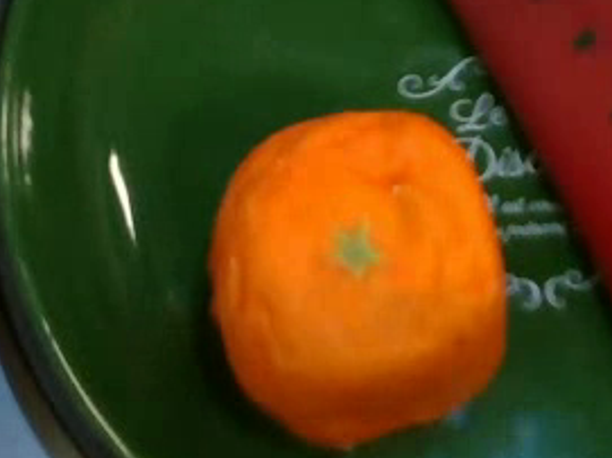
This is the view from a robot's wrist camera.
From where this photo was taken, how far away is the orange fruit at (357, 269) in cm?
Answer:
25.0
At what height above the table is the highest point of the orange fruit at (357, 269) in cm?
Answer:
5.1
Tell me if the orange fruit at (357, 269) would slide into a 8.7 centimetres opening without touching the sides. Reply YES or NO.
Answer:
YES
